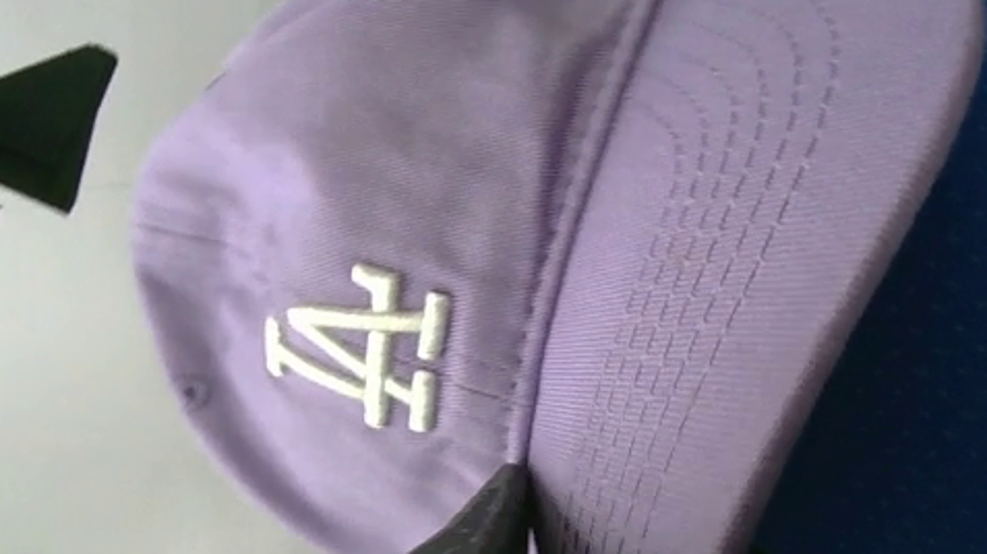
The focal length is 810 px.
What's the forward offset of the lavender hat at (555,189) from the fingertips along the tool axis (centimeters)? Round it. 3cm
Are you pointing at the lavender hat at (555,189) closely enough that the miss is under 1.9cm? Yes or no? No
